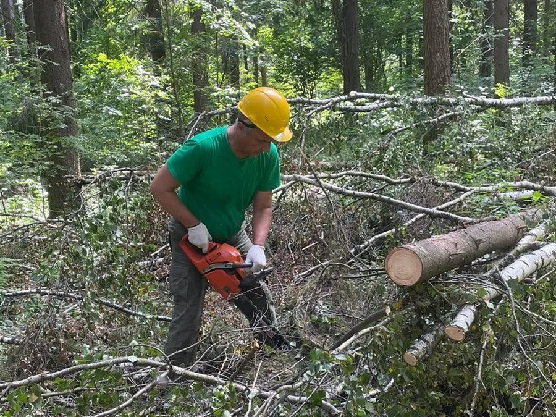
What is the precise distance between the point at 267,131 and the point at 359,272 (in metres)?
1.22

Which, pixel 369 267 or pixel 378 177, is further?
pixel 378 177

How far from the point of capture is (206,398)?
2313mm

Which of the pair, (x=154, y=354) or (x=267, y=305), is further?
(x=267, y=305)

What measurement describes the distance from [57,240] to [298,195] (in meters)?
1.98

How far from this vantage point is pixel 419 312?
2.42 meters

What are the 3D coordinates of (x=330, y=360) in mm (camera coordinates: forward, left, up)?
(2095, -204, -599)

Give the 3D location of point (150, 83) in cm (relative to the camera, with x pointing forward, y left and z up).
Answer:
(796, 195, 191)

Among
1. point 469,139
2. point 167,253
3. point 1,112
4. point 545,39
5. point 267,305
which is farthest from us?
point 545,39

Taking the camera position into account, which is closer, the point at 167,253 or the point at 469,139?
the point at 167,253

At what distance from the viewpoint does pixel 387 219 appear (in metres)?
4.63

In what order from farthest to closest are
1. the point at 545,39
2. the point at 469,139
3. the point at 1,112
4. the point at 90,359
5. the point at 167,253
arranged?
the point at 545,39 > the point at 1,112 > the point at 469,139 > the point at 167,253 > the point at 90,359

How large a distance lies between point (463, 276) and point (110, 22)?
1134 cm

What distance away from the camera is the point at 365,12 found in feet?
50.9

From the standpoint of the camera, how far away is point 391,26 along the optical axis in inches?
608

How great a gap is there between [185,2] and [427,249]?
7.96 m

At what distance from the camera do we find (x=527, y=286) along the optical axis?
8.35ft

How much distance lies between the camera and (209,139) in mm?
2748

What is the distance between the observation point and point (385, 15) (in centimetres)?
1549

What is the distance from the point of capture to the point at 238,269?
283cm

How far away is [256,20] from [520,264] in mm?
12012

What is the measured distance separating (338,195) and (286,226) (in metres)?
0.52

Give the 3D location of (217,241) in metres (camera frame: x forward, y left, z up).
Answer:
(3.06, 0.36, -0.19)
